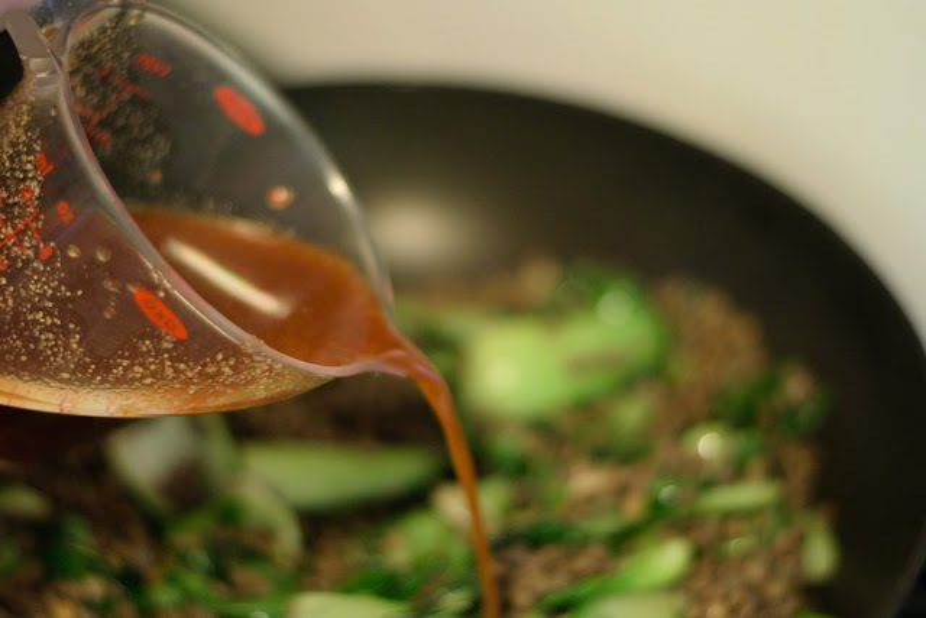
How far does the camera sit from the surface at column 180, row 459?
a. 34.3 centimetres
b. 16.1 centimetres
a. 34.3 centimetres
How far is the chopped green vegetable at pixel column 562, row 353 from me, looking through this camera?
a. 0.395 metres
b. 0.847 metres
a. 0.395 metres
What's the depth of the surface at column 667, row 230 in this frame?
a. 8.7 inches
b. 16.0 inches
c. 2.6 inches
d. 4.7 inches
b. 16.0 inches
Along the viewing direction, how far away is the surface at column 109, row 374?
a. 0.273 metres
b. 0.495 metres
a. 0.273 metres
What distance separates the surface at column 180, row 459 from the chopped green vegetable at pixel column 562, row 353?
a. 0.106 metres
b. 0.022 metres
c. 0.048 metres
a. 0.106 metres
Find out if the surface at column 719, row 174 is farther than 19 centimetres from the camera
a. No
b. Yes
b. Yes
